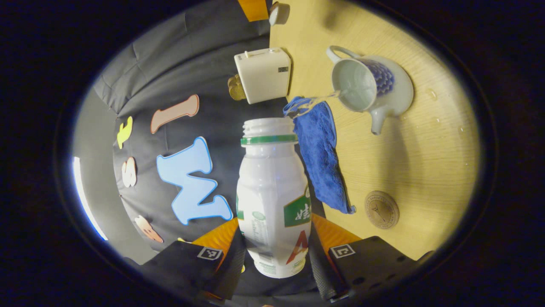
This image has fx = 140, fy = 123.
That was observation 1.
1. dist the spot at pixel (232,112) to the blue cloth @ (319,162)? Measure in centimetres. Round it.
34
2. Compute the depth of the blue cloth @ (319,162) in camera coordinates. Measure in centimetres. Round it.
32
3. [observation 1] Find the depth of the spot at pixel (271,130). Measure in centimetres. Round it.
8
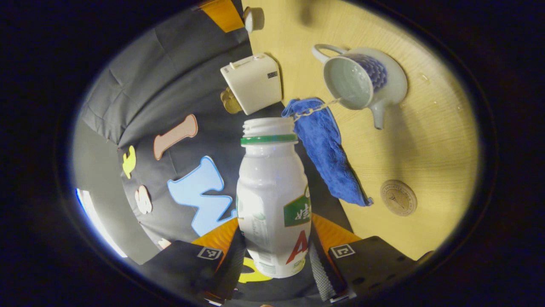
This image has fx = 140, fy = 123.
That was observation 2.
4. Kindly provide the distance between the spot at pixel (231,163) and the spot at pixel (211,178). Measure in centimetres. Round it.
10
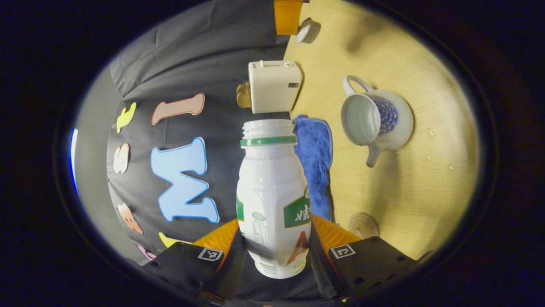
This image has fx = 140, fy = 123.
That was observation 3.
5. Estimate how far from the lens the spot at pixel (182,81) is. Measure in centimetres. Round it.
49
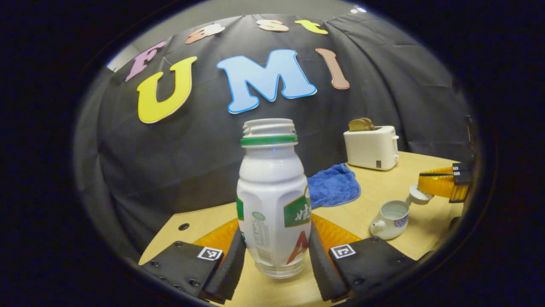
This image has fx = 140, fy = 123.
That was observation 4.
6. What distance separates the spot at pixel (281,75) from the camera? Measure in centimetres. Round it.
40
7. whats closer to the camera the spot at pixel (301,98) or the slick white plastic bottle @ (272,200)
slick white plastic bottle @ (272,200)
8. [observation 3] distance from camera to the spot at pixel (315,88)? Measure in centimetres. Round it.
28
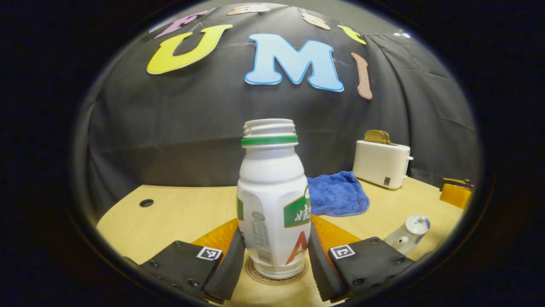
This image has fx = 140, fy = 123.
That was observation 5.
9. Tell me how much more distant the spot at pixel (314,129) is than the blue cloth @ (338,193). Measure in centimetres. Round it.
10
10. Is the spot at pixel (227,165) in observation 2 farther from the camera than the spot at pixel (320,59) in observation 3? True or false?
true
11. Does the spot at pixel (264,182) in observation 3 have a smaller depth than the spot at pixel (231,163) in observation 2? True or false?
true
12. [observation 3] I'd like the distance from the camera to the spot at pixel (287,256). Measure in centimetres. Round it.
8
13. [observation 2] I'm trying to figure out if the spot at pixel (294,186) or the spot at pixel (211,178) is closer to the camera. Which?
spot at pixel (294,186)
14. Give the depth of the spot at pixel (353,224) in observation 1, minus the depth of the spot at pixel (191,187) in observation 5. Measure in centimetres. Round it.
-8
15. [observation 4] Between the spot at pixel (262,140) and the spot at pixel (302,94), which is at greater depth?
spot at pixel (302,94)
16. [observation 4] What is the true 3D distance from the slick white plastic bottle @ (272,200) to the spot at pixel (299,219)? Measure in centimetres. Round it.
3
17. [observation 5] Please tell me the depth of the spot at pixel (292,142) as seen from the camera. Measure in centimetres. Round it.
9
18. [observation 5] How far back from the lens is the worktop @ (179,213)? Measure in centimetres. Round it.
22
